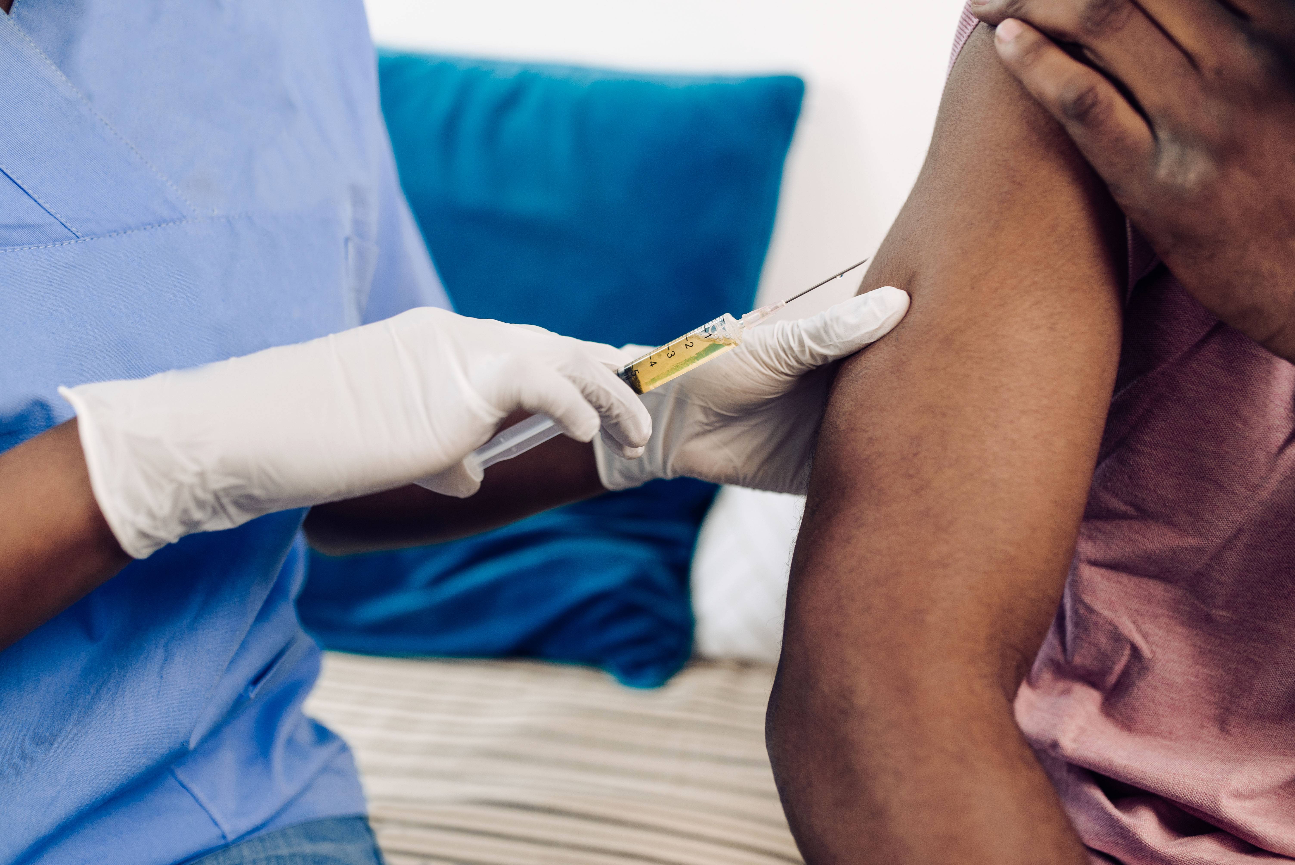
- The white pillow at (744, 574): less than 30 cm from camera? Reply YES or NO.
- NO.
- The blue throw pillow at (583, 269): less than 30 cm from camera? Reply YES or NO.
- NO.
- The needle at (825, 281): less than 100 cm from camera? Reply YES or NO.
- YES.
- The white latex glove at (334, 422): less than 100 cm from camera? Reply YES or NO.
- YES.
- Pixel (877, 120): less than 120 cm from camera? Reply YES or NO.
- YES.
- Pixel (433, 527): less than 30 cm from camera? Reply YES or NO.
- NO.
